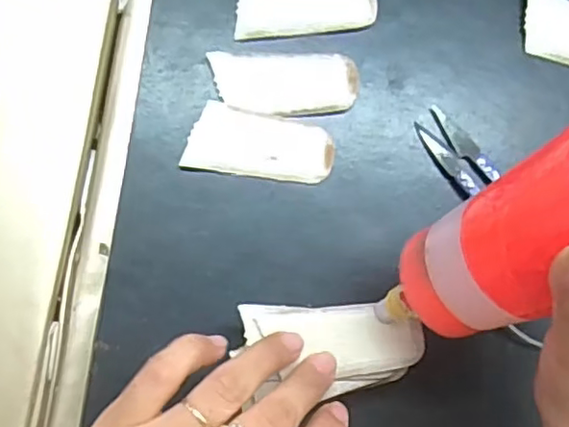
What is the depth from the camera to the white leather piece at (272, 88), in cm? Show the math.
Opposite edges: (214, 82), (358, 85)
Physical size parallel to the image plane ≈ 7.2 cm
Apparent size = √((358 - 214)² + (85 - 82)²) = 144 px
Focal length ≈ 630 px
Depth = focal length × physical size / apparent size = 630 × 7.2 / 144 = 31.5 cm
